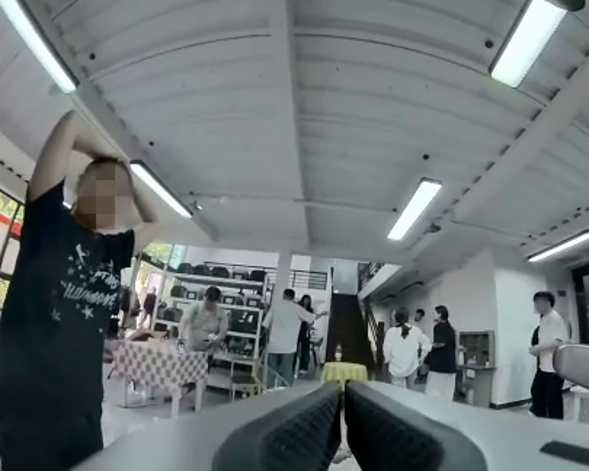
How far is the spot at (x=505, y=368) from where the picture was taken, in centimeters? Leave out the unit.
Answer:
192.1
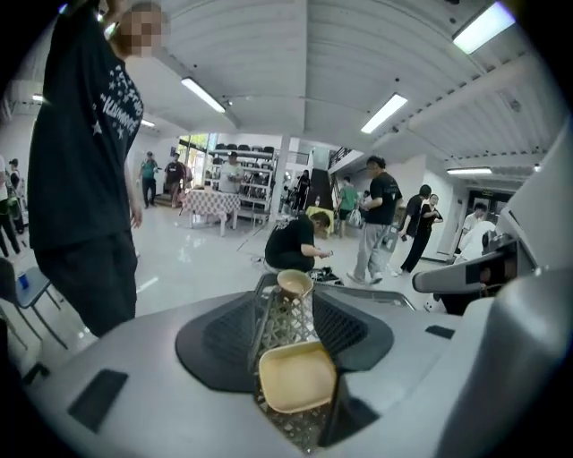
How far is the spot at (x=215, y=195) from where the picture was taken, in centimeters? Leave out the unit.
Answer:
208.6
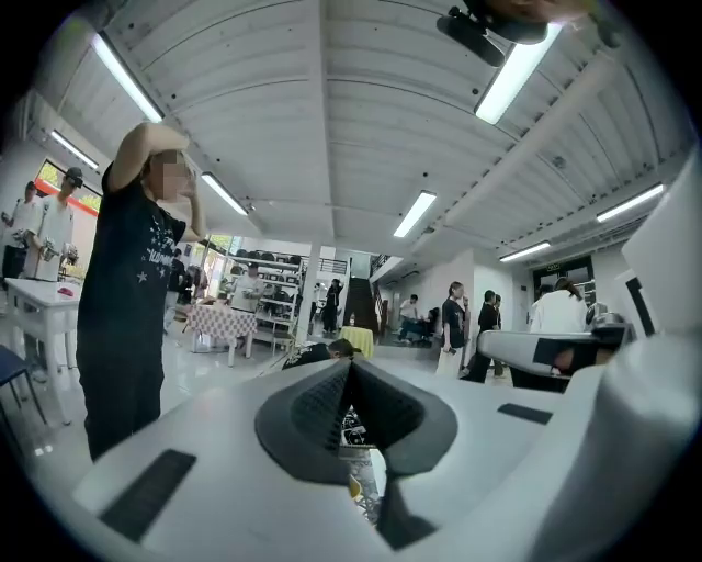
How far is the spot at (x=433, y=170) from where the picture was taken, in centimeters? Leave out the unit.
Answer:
171.8
